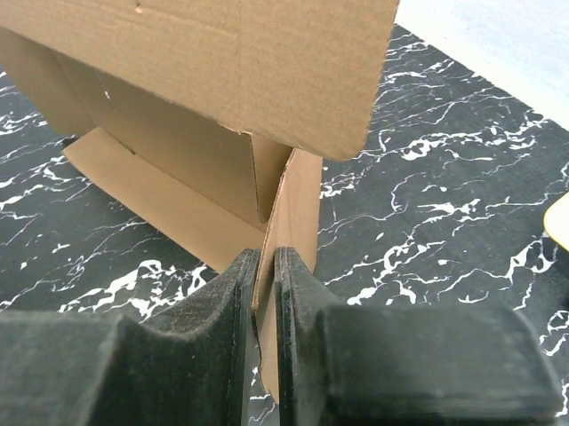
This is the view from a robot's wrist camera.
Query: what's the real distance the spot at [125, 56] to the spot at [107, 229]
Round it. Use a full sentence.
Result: Taking depth into account, the spot at [125, 56] and the spot at [107, 229] are 9 inches apart.
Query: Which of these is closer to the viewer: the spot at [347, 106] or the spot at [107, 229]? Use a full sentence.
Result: Of the spot at [347, 106] and the spot at [107, 229], the lower depth value goes to the spot at [347, 106].
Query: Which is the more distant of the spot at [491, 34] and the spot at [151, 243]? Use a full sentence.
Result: Ranking the spot at [491, 34] and the spot at [151, 243] by depth, the farther comes out as the spot at [491, 34].
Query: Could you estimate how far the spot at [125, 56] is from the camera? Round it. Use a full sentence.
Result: The camera sees the spot at [125, 56] at a depth of 6 inches.
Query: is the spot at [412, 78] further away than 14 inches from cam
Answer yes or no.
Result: Yes.
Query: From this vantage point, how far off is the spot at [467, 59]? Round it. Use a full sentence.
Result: Along the camera's viewing axis, the spot at [467, 59] is 20 inches out.
